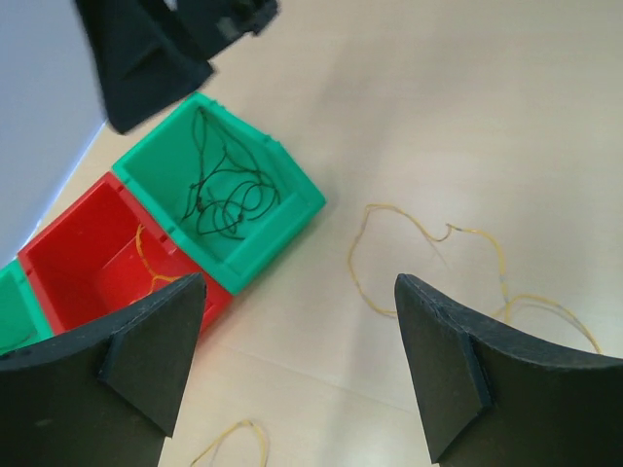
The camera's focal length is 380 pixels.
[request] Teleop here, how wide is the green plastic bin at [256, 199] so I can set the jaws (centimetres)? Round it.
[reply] Just about 12 centimetres.
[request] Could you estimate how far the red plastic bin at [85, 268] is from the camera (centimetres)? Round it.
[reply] I'd say 41 centimetres.
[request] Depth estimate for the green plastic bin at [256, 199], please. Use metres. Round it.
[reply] Looks like 0.40 metres.
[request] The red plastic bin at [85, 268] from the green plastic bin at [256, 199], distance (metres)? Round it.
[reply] Close to 0.20 metres.
